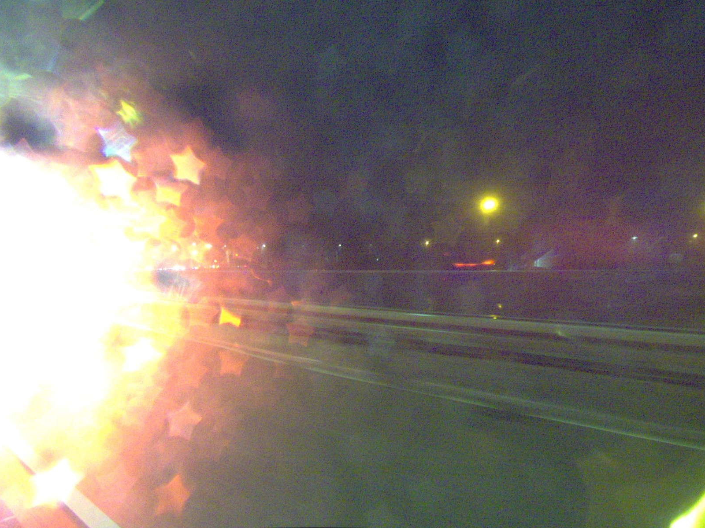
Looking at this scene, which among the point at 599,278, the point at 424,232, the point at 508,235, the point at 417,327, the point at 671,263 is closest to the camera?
the point at 417,327

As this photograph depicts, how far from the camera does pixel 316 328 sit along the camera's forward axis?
862 cm

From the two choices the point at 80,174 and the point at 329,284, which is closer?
the point at 80,174

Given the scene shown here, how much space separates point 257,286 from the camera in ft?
42.4

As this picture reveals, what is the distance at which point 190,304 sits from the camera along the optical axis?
974 cm

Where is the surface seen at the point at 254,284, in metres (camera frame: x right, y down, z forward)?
(-2.95, 0.58, 13.05)

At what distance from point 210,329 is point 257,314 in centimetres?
176

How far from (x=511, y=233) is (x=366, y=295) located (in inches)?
2237

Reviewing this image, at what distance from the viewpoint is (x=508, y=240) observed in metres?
62.7

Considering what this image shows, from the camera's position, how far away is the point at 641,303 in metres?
6.94

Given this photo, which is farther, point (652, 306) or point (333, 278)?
point (333, 278)

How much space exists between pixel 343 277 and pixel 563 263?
4875 mm

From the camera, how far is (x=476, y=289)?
8.54 metres

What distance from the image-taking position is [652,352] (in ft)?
14.4

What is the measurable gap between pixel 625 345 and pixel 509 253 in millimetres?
39550

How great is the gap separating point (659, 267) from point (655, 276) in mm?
161

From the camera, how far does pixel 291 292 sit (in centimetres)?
1197

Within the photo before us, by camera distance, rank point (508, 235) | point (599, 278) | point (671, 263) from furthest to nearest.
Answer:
point (508, 235), point (599, 278), point (671, 263)

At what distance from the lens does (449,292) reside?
8.97m

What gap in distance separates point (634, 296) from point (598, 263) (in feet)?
2.23

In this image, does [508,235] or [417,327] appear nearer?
[417,327]

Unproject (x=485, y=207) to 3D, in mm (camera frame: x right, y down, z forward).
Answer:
(9610, -3996, 32870)

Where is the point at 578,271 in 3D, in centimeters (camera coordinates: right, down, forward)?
(366, 12, 746)
